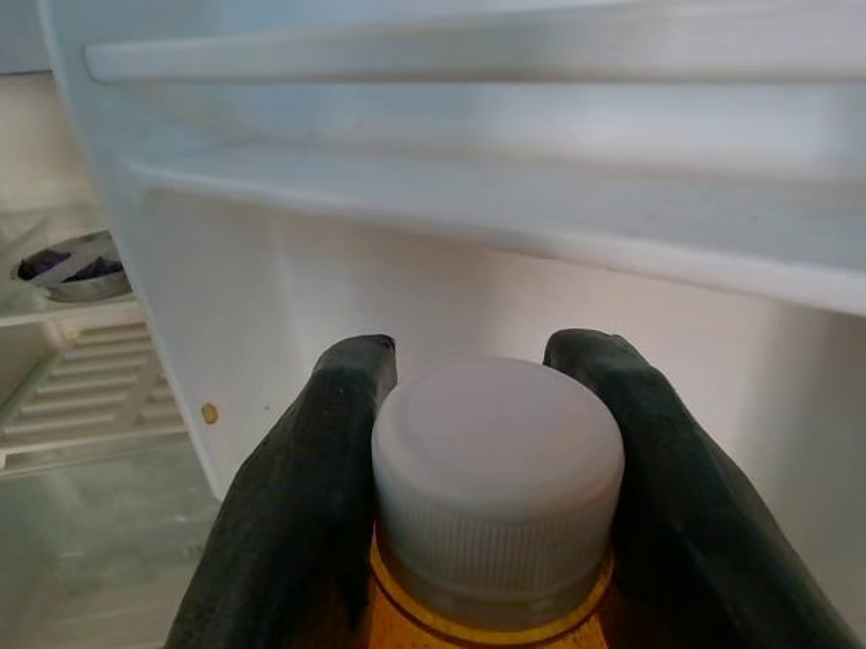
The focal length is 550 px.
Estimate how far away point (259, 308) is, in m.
0.330
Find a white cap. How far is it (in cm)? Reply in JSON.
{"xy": [497, 453], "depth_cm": 5.9}
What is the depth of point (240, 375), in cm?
33.5
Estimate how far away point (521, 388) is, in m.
0.069
